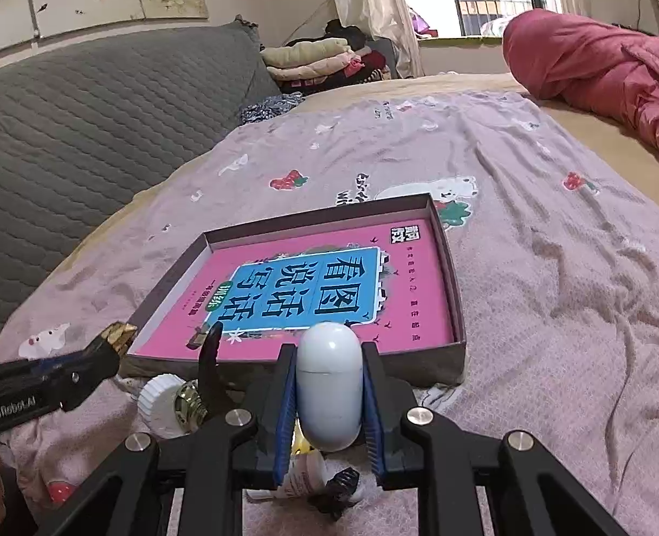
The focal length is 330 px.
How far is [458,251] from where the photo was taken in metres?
0.31

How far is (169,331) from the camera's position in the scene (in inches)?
12.30

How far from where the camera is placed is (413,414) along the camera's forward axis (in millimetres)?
75

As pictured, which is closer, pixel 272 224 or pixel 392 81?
pixel 272 224

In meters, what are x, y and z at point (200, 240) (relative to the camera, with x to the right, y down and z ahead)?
(-0.176, -0.037, 0.430)

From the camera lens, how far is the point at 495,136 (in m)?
0.54

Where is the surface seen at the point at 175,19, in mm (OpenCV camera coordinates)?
(-809, -1303, 1249)

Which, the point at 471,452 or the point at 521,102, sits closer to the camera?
the point at 471,452

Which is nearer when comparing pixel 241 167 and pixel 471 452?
pixel 471 452

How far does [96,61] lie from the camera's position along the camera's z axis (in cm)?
68.7

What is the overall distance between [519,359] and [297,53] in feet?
6.57

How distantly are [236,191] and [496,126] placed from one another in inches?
21.82

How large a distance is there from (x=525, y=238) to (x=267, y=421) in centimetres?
32.8

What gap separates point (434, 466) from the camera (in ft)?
0.19

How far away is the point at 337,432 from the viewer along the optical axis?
9.5 centimetres

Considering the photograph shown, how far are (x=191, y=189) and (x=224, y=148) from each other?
0.660 feet

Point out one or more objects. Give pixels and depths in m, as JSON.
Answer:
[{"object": "white capsule-shaped case", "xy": [331, 387], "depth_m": 0.094}, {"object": "box", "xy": [453, 289], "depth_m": 0.233}]

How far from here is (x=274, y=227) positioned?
0.41m
